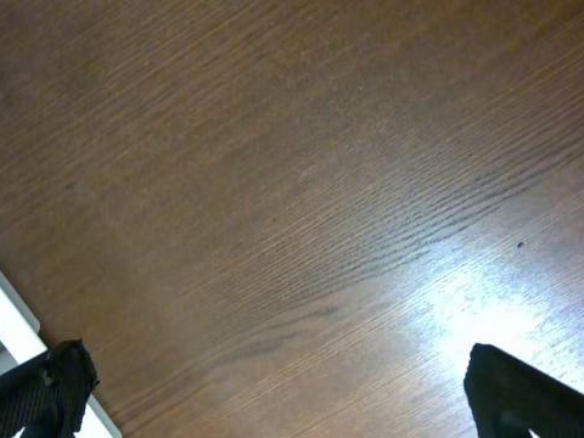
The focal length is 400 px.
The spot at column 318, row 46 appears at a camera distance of 24.7 cm.
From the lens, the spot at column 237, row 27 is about 23.9 cm away.
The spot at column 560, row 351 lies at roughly 31.2 cm from the camera.
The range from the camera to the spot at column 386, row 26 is 24.9 cm.
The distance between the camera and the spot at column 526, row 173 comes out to 27.9 cm.
